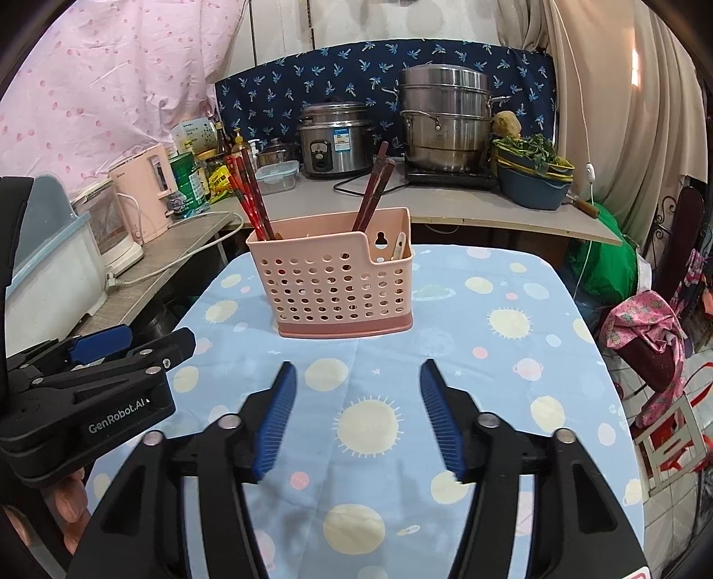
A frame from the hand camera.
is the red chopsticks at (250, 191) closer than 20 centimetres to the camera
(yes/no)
no
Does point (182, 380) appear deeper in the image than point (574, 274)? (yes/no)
no
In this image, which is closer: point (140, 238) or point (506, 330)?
point (506, 330)
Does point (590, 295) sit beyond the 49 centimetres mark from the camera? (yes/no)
yes
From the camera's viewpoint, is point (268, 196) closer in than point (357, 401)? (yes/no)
no
